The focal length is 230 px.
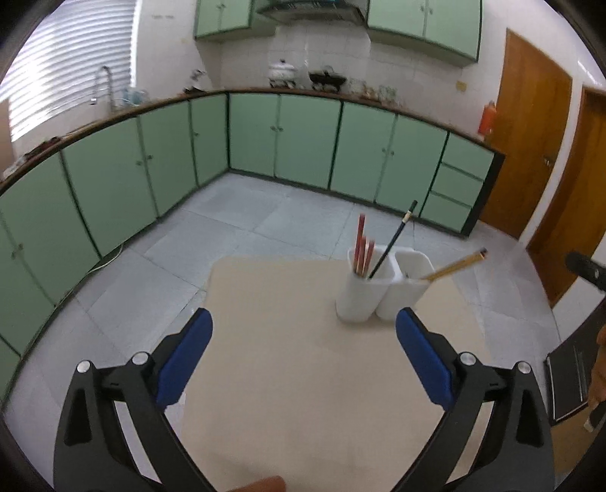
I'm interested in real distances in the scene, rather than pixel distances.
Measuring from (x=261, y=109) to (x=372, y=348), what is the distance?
5.813ft

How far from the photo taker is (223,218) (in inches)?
57.61

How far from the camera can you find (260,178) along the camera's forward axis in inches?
77.36

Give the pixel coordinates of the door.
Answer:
(530, 151)

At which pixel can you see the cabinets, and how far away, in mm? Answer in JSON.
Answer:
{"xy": [303, 140], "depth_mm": 1603}

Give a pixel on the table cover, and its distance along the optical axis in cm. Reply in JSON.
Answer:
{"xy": [303, 360], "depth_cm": 33.9}

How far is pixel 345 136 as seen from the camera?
4.841ft

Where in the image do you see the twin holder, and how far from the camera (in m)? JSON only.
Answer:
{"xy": [382, 288], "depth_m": 0.332}

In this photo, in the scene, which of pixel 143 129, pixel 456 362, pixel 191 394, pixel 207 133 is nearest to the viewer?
pixel 456 362

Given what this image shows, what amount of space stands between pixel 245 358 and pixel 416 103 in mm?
2130

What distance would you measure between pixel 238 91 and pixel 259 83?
1.844ft

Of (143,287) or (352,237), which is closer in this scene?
(143,287)

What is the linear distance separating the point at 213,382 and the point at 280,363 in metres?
0.11

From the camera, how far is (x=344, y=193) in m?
1.76

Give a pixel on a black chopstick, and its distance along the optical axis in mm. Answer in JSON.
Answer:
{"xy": [391, 242], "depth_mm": 360}

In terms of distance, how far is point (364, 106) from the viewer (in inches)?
50.94

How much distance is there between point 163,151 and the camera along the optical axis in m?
1.18

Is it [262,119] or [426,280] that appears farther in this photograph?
[262,119]

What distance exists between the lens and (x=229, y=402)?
270 mm

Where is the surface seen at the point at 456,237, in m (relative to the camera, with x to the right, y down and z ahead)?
(1.235, -0.084, 1.600)

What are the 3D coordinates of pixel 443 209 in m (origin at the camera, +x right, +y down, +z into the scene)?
(1.041, -0.290, 1.503)

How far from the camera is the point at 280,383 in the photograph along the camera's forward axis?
0.30 m

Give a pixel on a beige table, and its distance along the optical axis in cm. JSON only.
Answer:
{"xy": [288, 397], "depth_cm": 28.8}
